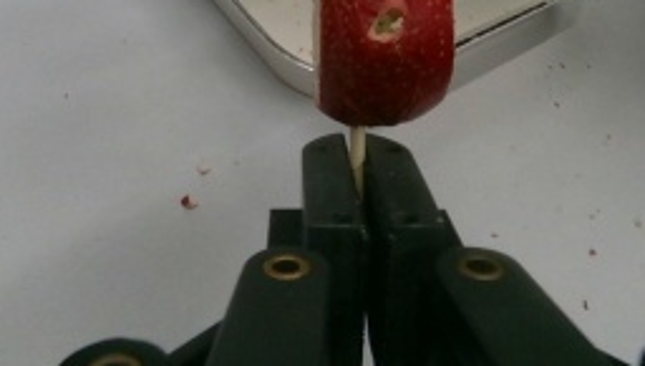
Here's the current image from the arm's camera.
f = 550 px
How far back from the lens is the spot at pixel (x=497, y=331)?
I'd estimate 0.060 meters.
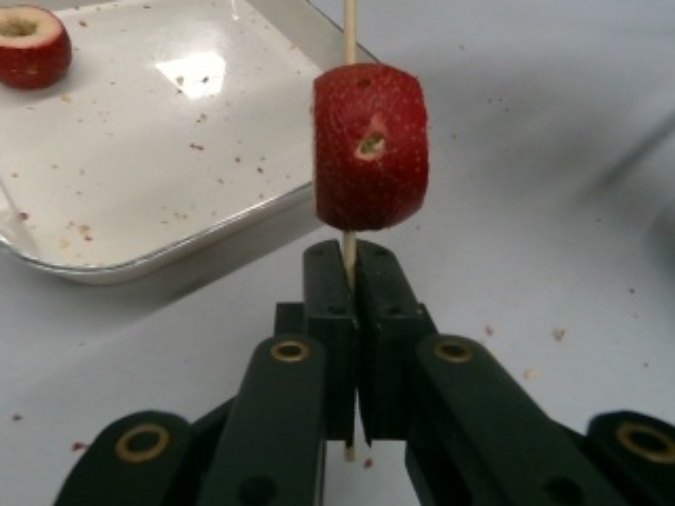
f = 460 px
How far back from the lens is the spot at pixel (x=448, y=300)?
I'd estimate 0.153 meters.
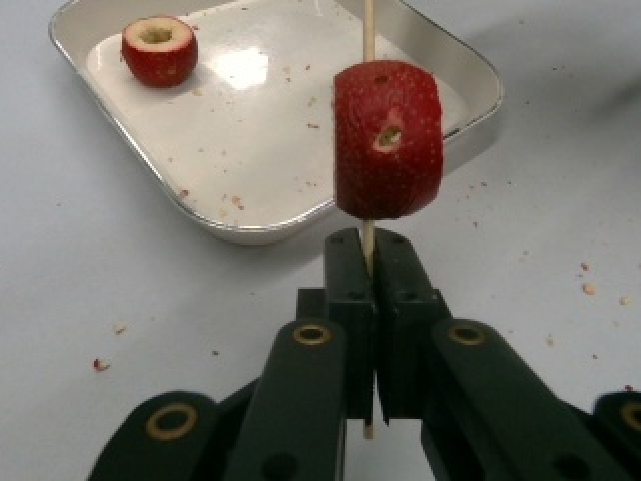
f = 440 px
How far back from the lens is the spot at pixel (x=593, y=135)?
I'd estimate 0.203 meters.
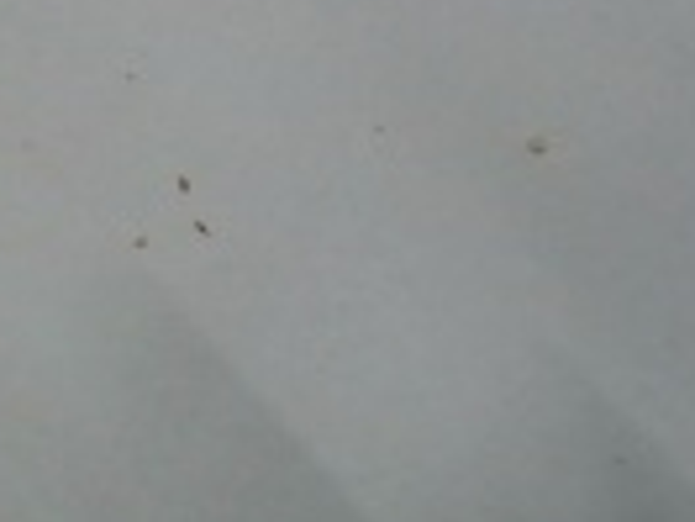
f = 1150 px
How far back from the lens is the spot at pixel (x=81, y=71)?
I'd estimate 0.143 meters.
